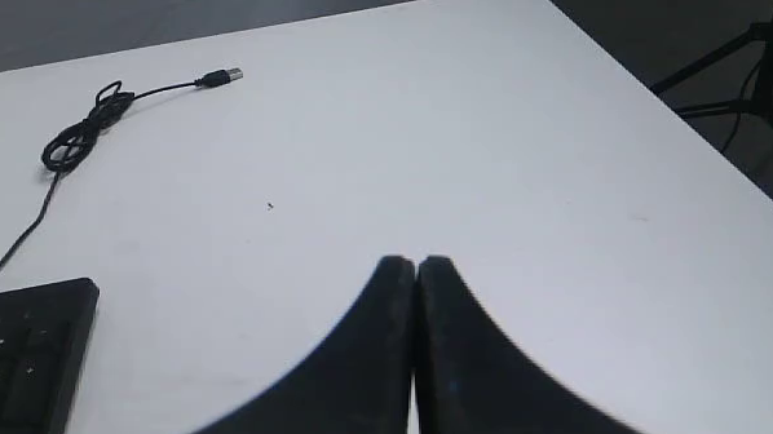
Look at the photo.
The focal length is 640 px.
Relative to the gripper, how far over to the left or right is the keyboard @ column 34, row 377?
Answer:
17.5 cm to the left
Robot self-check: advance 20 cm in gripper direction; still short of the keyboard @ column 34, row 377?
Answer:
no
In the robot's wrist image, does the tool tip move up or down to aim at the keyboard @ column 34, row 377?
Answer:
down
